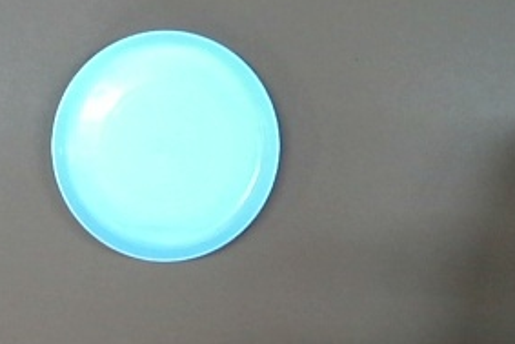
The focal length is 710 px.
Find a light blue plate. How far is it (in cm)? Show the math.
Position in the image: (166, 148)
Endpoints: (165, 31), (165, 261)
Size in the image = 261 - 31 = 230 px
True size ≈ 18.5 cm
Depth = focal length · true size / size in the image = 710 · 18.5 / 230 = 57.1 cm
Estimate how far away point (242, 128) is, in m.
0.577
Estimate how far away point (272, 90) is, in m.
0.579
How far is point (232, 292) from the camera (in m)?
0.611
